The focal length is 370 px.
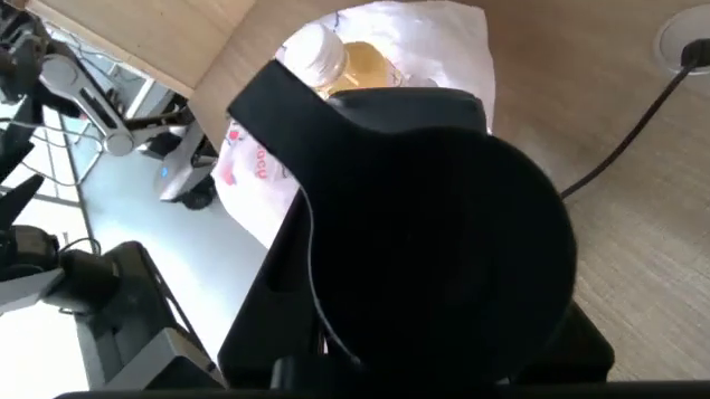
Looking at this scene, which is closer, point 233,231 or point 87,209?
point 233,231

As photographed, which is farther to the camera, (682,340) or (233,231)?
(233,231)

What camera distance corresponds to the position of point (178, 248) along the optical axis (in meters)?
1.819

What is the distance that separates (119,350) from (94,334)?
5.8 cm

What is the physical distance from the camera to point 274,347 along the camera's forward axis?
7.2cm

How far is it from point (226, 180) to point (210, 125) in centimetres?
27.6

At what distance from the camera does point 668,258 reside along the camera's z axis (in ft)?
0.835

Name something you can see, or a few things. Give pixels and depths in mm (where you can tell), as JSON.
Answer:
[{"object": "black pan", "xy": [433, 255]}, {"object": "bag", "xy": [446, 38], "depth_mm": 306}]

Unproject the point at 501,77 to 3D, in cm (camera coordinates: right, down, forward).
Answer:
(14.6, -12.2, 36.0)

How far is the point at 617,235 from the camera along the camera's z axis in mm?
274

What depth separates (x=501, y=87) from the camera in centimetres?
35.7

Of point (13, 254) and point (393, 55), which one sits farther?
point (13, 254)

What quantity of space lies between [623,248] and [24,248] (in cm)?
63.7

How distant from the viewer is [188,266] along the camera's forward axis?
1.734m

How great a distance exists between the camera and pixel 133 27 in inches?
22.52

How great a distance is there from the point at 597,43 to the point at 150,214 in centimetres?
222.3

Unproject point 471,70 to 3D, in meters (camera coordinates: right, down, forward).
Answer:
(0.092, -0.101, 0.284)

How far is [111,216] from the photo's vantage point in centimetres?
229.0
